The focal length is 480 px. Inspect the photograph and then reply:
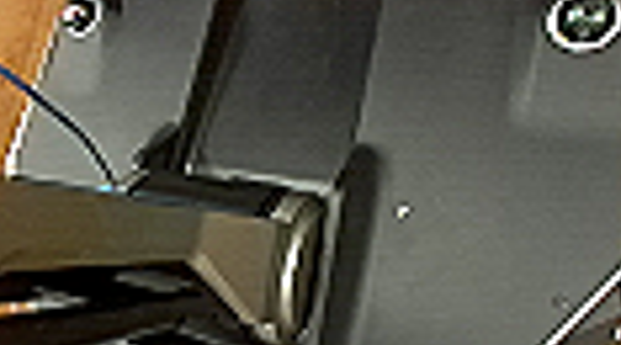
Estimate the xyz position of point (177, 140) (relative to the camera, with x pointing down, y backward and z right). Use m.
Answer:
(-0.033, -0.504, -0.138)

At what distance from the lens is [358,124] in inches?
17.00

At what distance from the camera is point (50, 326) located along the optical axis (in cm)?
19.8

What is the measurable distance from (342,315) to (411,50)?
24.2 cm

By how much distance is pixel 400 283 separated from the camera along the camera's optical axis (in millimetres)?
386

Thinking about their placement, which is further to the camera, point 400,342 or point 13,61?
point 13,61

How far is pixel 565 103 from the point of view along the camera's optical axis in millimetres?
390

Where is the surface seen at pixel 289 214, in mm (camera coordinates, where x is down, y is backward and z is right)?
(33, -373, -16)

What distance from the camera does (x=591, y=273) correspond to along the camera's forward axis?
354mm

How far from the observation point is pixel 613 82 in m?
0.383

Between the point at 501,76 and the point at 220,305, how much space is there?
0.295 meters

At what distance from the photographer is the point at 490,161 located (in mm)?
395

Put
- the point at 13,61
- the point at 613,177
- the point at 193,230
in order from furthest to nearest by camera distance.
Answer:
the point at 13,61
the point at 613,177
the point at 193,230

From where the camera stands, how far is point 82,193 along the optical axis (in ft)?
0.655

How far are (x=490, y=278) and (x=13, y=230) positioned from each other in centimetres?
32.5

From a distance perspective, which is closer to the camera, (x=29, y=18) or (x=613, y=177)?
(x=613, y=177)

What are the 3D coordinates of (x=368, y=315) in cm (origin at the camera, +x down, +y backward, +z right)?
(11.7, -38.4, 4.7)

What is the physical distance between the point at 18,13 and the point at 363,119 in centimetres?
92.3

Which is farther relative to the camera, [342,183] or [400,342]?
[342,183]

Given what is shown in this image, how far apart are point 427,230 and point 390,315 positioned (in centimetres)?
7.5

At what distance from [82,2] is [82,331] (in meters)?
0.492

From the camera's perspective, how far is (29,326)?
191 mm

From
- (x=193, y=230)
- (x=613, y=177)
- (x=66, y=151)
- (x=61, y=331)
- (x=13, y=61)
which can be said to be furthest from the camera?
(x=13, y=61)
